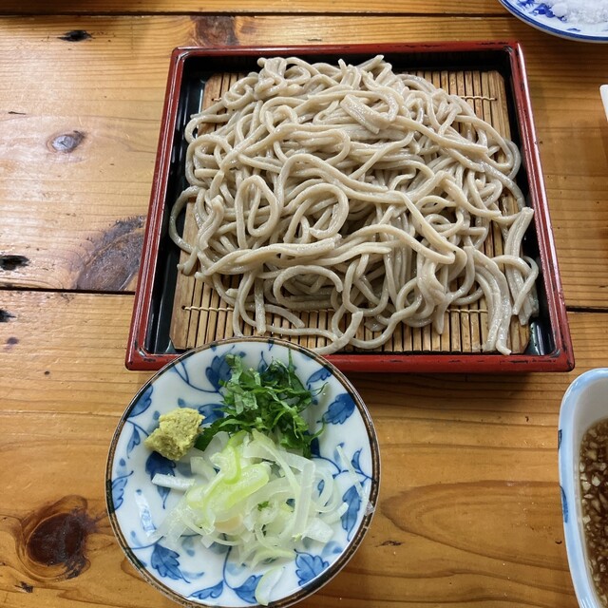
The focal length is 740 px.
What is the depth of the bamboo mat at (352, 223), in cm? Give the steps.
Edge pixels: (169, 216), (533, 216)
Actual size ≈ 21.7 cm
Size in the image = 533 − 169 = 364 px
Distance from the camera = focal length × actual size / size in the image = 740 × 21.7 / 364 = 44.1 cm
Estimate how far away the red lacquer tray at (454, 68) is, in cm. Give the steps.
Edge pixels: (148, 211), (550, 213)
Actual size ≈ 24.9 cm
Size in the image = √((550 − 148)² + (213 − 211)²) = 402 px
Distance from the camera = focal length × actual size / size in the image = 740 × 24.9 / 402 = 45.8 cm
